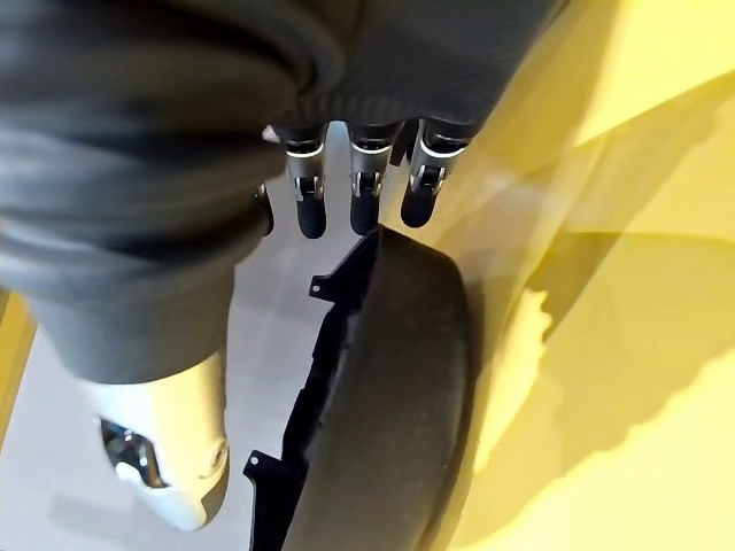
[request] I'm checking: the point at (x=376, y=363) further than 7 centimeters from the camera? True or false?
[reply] True
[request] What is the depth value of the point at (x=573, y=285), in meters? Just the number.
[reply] 0.111
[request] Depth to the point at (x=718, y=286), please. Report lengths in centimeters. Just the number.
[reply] 8.6
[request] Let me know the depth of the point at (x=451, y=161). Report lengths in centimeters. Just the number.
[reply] 12.5
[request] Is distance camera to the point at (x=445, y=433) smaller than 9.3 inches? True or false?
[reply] True
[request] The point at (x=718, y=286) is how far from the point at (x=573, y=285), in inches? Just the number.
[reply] 1.3
